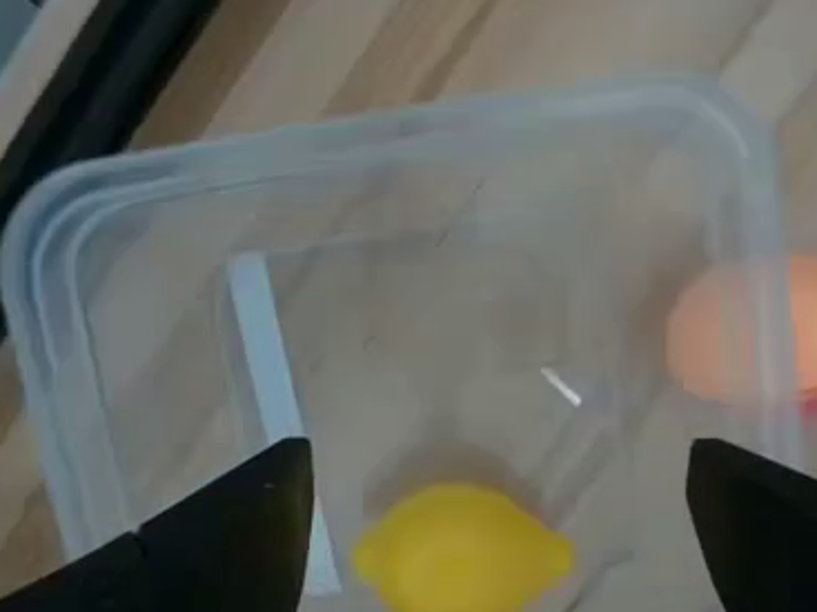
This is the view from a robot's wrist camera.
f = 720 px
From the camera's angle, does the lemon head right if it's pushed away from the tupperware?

yes

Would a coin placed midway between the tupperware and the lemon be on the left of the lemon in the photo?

yes

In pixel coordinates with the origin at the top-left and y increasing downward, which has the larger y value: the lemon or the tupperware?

the lemon

